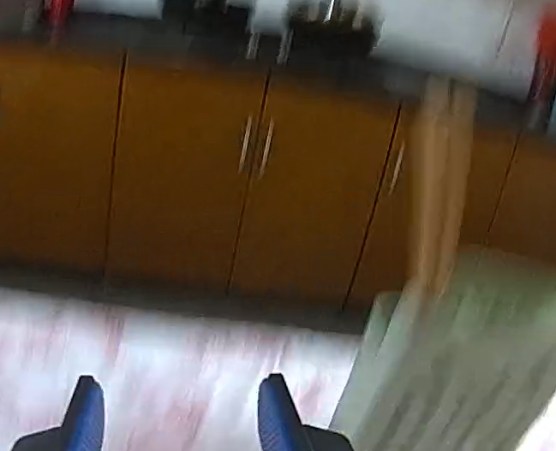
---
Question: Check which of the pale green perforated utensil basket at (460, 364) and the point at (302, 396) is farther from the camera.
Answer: The point at (302, 396), by depth.

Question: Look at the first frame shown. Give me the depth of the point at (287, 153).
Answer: It's about 4.6 ft away.

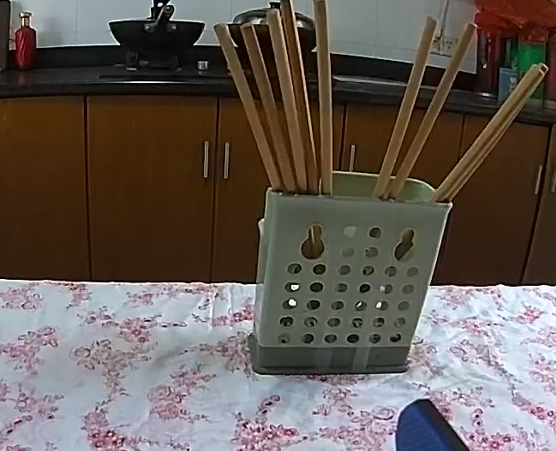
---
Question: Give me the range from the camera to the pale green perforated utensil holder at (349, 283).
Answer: I'd say 1.2 ft.

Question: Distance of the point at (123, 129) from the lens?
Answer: Depth: 4.6 ft.

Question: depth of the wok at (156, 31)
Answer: Around 4.8 ft.

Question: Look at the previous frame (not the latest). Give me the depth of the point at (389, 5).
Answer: Looks like 5.9 ft.

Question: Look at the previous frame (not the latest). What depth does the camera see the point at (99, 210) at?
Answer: Its depth is about 4.6 ft.

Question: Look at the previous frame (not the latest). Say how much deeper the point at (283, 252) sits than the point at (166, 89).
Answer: Close to 0.7 ft.

